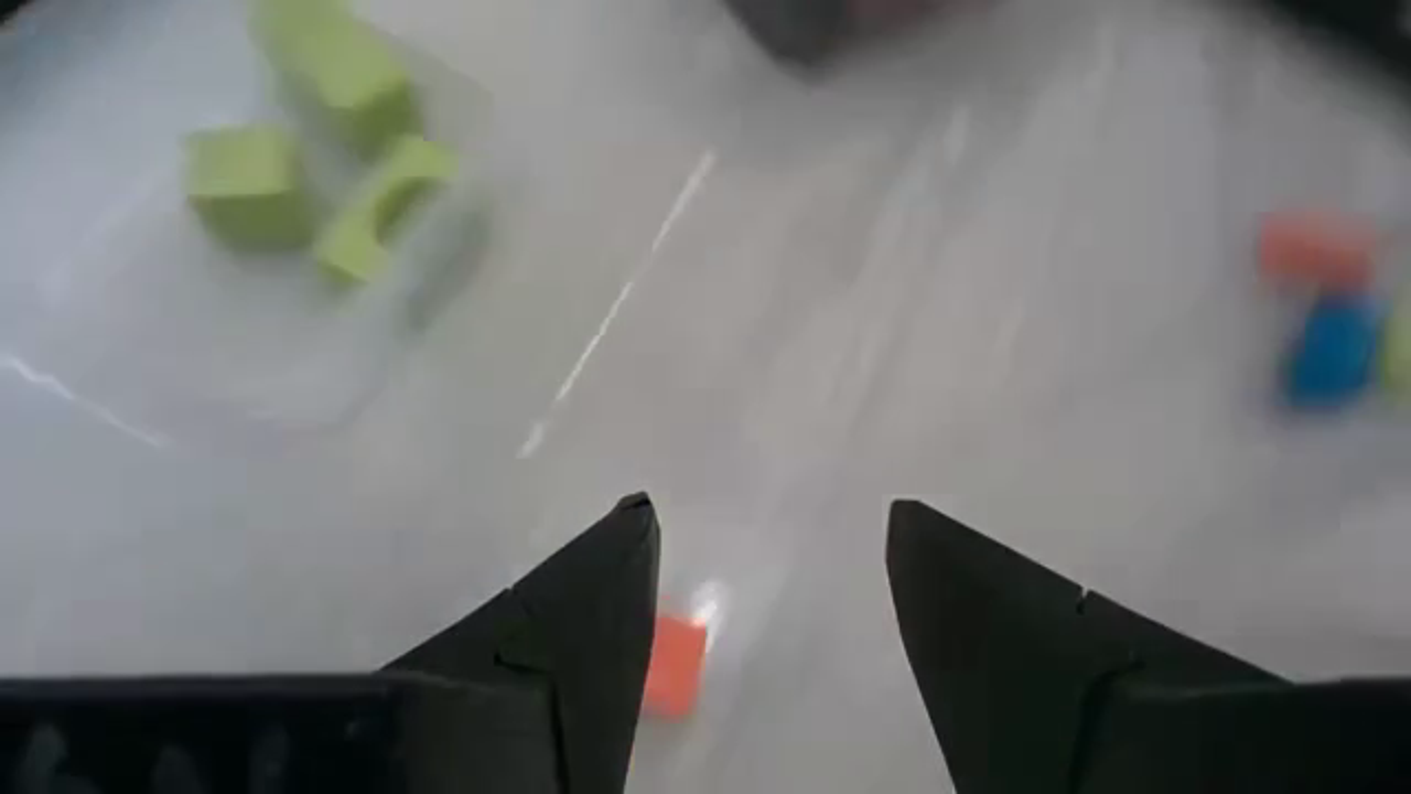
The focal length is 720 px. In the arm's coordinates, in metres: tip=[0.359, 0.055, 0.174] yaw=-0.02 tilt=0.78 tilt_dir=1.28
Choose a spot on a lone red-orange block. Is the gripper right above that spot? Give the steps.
Lone red-orange block: pixel (677, 664)
Where the gripper would land: (624, 629)
Offset right in the image ≈ 0.012 m
Offset up in the image ≈ -0.014 m
Image right, in the arm's axes = (cos(yaw), sin(yaw)) = (cos(-0.02), sin(-0.02)) = (1.000, -0.020)
Image up, in the arm's axes = (-sin(yaw), cos(yaw)) = (0.020, 1.000)
Move = offset right · image right + offset up · image up = 0.012 · (1.000, -0.020) + (-0.014) · (0.020, 1.000) = (0.012, -0.014) m
Target = tip + move = (0.359, 0.055) + (0.012, -0.014) = (0.371, 0.041) m
Length of the move = √(0.012² + (-0.014)²) = 0.018 m
Lined up (within 0.02 m)? 0.018 < 0.02, so yes
